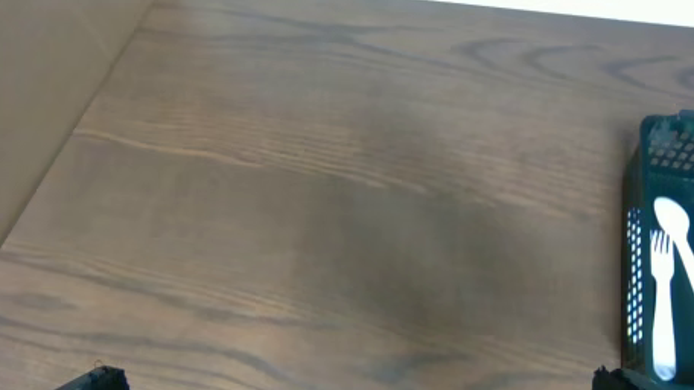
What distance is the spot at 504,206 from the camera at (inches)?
22.9

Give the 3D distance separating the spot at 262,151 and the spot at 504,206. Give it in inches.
12.3

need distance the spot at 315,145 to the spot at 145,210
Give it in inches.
9.1

